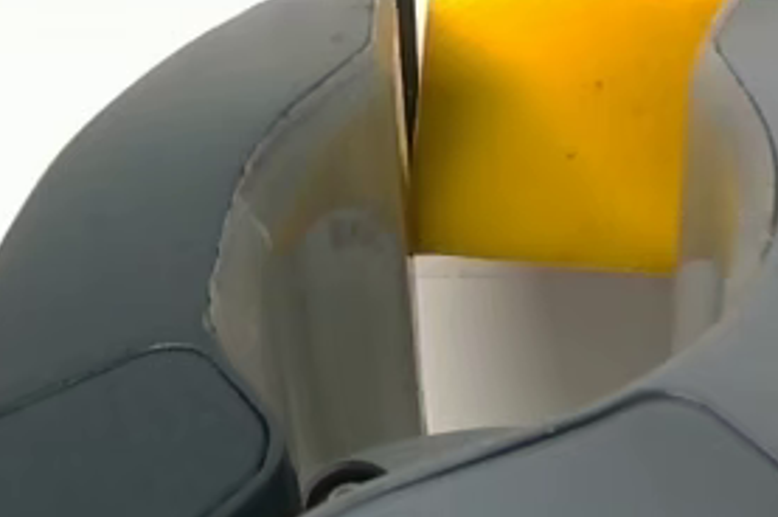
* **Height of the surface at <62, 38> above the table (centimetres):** 0.0
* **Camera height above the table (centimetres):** 22.1
